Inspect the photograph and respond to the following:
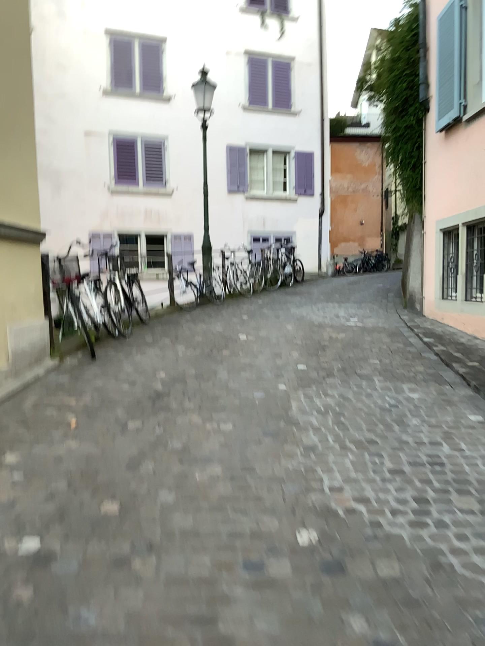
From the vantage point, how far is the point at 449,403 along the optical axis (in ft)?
13.0

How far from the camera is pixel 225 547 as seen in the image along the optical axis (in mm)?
2197

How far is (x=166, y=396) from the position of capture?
399 cm

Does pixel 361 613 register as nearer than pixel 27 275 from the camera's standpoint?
Yes

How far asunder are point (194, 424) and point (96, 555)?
140cm

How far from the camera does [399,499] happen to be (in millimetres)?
2576

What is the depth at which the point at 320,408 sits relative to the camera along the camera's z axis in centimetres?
379

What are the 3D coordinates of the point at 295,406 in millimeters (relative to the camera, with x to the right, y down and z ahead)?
(385, 644, 3834)

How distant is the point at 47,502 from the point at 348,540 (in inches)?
54.1

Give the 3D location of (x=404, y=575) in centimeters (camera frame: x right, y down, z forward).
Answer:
(61, 98, 203)

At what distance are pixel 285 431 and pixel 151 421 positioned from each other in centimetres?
87

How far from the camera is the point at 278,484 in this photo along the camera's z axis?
2.71 meters

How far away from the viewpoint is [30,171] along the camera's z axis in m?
4.57

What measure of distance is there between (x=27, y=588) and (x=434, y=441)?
234cm

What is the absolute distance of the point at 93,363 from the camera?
479cm

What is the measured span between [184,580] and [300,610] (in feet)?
1.44

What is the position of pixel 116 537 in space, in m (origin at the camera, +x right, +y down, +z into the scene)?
(-0.52, 0.92, 2.24)

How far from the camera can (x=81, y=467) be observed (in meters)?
2.86

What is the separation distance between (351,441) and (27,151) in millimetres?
3514
